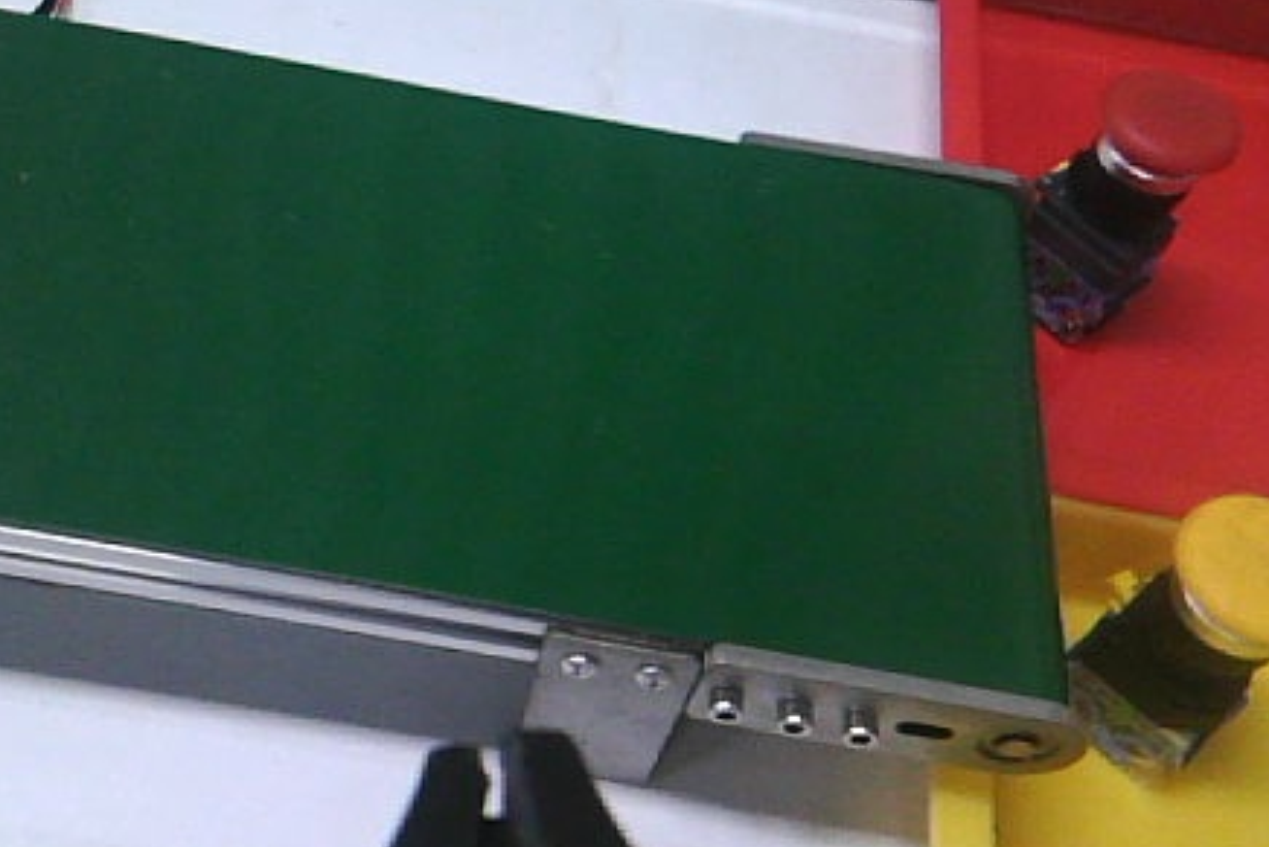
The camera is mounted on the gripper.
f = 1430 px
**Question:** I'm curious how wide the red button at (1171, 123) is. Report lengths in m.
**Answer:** ~0.035 m

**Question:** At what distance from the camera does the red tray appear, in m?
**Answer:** ~0.441 m

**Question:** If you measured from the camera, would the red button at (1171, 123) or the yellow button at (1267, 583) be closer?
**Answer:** The yellow button

